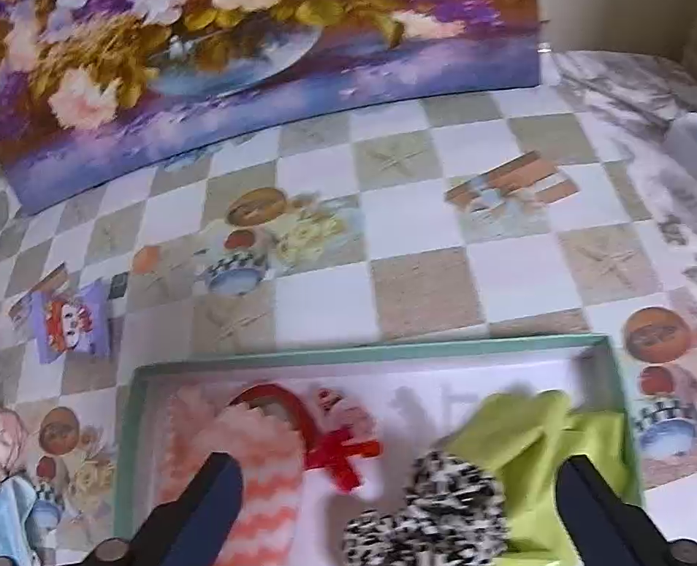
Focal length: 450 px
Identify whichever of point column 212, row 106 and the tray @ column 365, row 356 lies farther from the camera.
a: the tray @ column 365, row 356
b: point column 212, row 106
b
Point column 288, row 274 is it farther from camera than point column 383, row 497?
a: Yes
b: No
a
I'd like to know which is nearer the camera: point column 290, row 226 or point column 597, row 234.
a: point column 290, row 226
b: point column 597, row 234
b
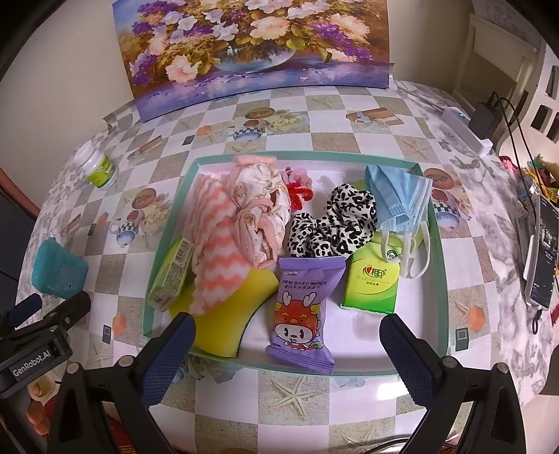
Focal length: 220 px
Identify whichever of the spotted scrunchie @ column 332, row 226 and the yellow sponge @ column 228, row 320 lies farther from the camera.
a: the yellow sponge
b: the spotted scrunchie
b
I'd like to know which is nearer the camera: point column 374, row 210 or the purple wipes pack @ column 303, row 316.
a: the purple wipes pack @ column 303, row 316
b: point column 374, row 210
a
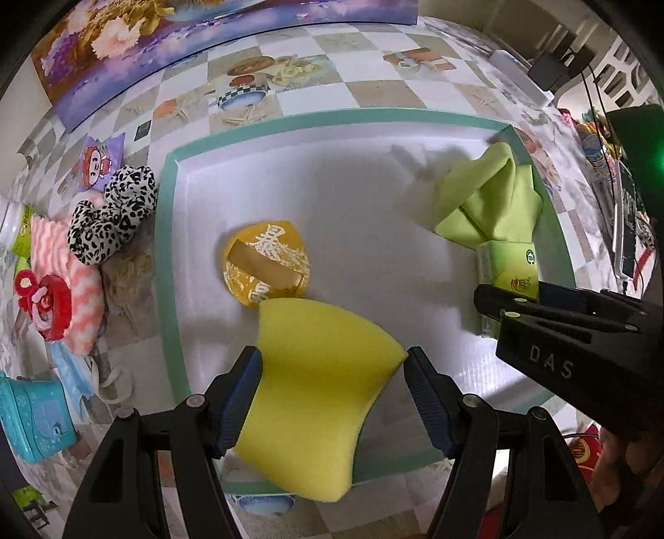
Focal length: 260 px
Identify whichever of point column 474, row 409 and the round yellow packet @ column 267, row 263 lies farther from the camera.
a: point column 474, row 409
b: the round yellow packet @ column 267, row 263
b
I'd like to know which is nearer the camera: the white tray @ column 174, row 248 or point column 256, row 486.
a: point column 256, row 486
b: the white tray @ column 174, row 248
a
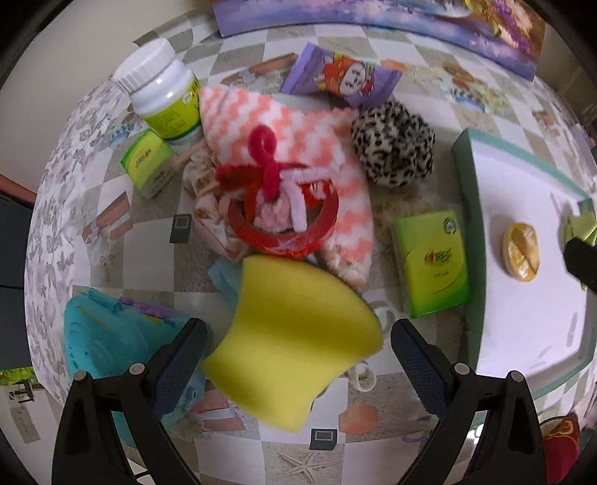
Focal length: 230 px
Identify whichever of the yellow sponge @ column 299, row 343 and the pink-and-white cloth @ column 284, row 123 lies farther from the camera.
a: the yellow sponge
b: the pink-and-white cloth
b
